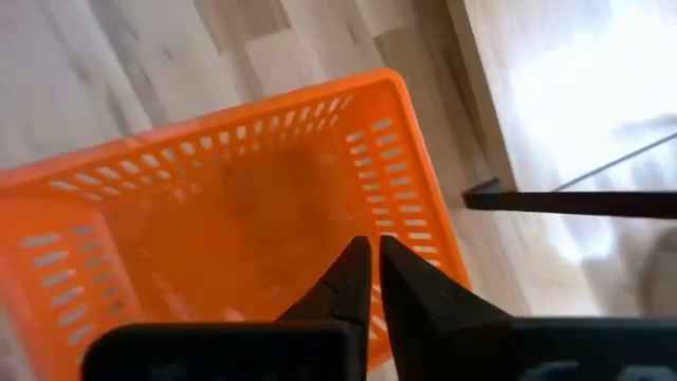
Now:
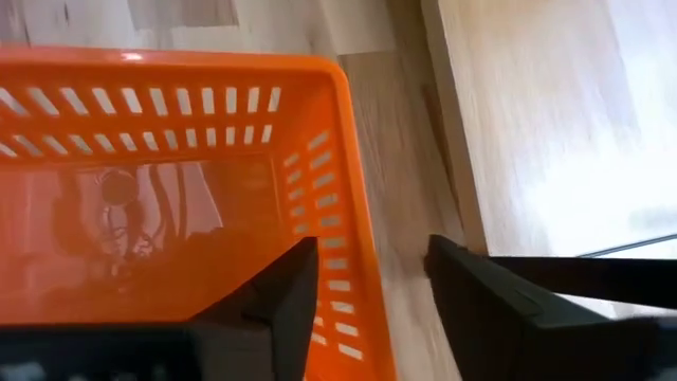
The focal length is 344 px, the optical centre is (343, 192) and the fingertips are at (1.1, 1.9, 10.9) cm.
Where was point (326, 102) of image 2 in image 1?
[388, 97]
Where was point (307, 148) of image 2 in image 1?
[371, 130]
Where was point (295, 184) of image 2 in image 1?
[361, 155]
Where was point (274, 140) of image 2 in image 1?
[336, 124]
